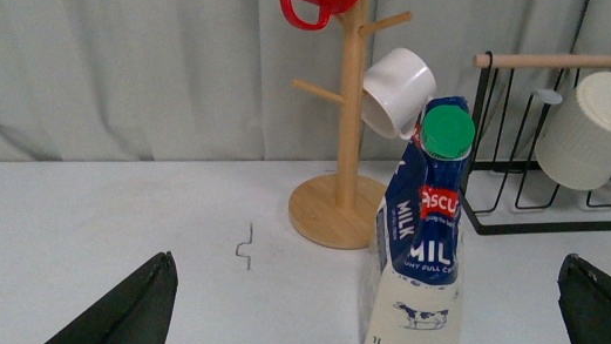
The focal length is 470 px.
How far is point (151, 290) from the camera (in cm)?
8.6
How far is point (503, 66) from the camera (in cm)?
47.2
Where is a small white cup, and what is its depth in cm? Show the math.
Location: (399, 83)
Edge pixels: (374, 130), (416, 54)
Apparent span = √((416 − 374)² + (130 − 54)²) = 87 px
Actual span ≈ 8.7 cm
Distance from the camera = focal length × actual span ÷ apparent span = 470 × 8.7 ÷ 87 = 47.0 cm
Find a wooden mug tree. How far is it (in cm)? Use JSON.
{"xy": [333, 207], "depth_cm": 51.6}
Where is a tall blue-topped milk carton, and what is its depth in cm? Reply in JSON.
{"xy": [412, 280], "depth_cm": 29.3}
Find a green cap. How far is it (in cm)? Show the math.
Location: (448, 128)
Edge pixels: (421, 131), (474, 131)
Apparent span = 474 − 421 = 53 px
Actual span ≈ 3.0 cm
Distance from the camera = focal length × actual span ÷ apparent span = 470 × 3.0 ÷ 53 = 26.6 cm
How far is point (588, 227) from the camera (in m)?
0.514
